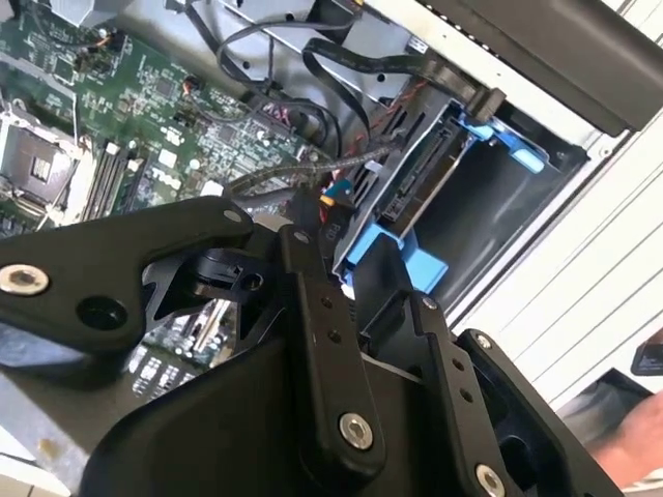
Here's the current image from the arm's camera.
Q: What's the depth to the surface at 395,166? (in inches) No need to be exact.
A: 9 inches
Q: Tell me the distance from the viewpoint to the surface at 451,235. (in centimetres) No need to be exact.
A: 28 centimetres
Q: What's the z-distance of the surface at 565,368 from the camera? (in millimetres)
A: 449 millimetres
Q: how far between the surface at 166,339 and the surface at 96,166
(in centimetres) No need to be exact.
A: 19 centimetres
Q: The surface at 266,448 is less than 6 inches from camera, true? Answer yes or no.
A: yes
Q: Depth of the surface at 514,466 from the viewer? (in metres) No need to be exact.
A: 0.10 metres
